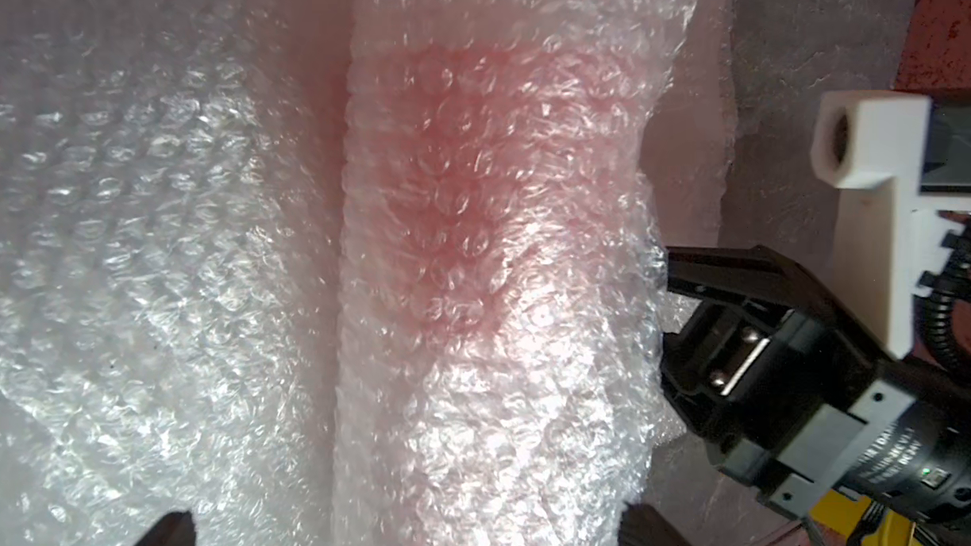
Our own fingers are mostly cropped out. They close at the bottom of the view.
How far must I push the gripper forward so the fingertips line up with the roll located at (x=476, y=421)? Approx. 3.9 centimeters.
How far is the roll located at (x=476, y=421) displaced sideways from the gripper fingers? Looks like 1.7 centimeters right.
